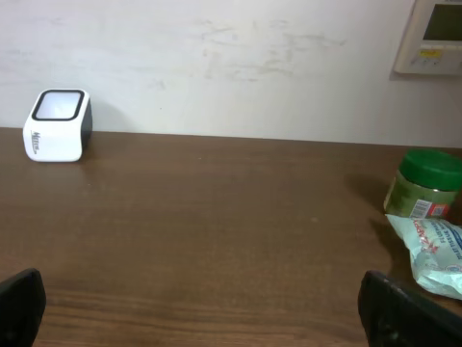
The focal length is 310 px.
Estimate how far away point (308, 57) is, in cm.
55.0
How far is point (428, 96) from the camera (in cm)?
57.0
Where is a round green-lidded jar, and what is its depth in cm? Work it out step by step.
Pixel: (433, 173)
Edge pixels: (412, 217), (441, 152)
Span in pixels = sqrt((441 - 412)^2 + (217 - 152)^2) = 71 px
True span ≈ 8.7 cm
Distance = focal length * true span / span in pixels = 310 * 8.7 / 71 = 38.0 cm
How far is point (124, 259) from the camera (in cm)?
33.2
